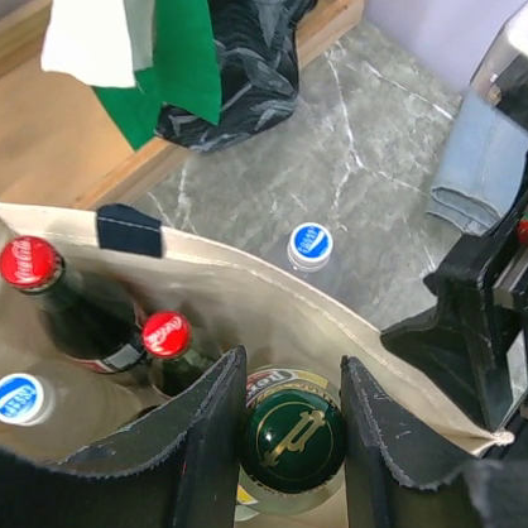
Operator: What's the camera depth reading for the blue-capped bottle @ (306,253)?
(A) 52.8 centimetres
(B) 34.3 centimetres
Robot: B
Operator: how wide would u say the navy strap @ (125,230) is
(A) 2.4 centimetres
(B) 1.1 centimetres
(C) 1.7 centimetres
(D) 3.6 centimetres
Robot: D
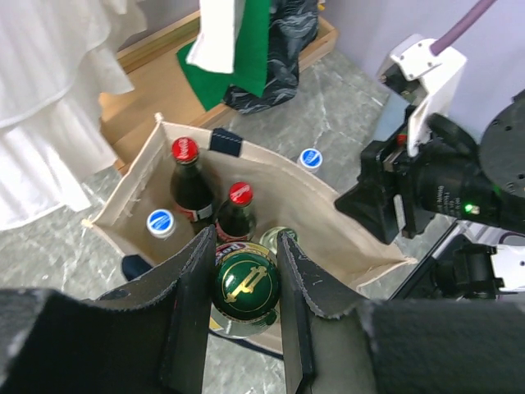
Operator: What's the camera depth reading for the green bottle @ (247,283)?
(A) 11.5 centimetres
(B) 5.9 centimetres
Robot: A
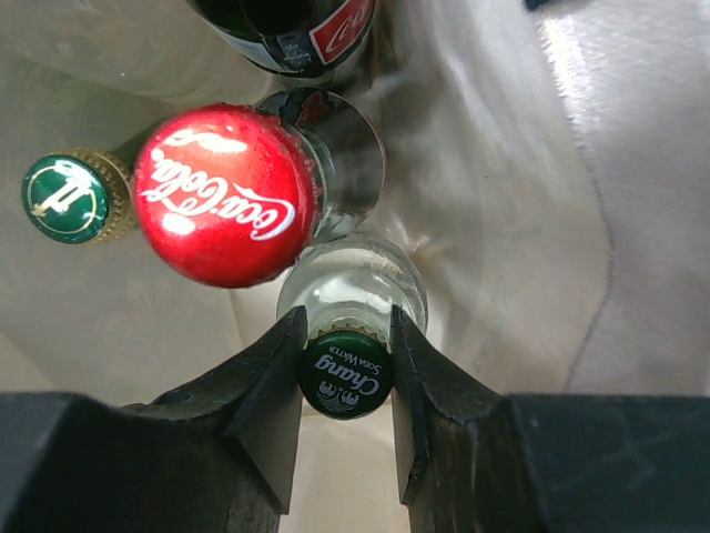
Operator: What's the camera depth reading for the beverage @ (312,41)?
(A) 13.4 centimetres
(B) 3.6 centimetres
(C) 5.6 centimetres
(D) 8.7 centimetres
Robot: A
